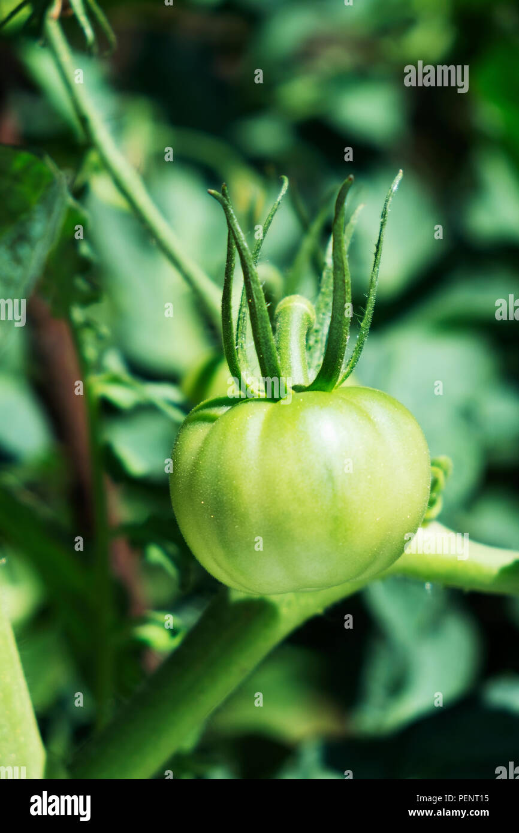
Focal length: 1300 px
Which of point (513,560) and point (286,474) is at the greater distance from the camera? point (513,560)
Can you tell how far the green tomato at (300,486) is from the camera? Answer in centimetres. 23.6 centimetres
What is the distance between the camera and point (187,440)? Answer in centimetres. 24.3 centimetres
